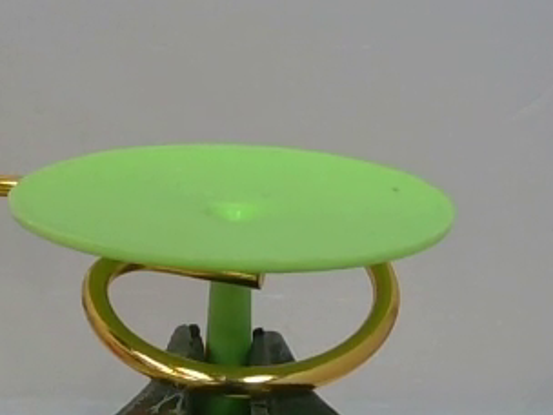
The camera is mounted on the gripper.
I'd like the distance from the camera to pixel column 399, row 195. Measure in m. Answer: Its depth is about 0.131 m.
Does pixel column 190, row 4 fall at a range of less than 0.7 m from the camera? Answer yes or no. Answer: Yes.
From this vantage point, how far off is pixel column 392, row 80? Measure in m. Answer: Maybe 0.366 m.
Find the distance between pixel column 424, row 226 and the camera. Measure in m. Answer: It's about 0.115 m away.
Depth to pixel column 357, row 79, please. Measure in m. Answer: Pixel column 357, row 79 sits about 0.365 m away.
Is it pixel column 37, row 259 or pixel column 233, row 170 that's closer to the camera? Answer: Pixel column 233, row 170.
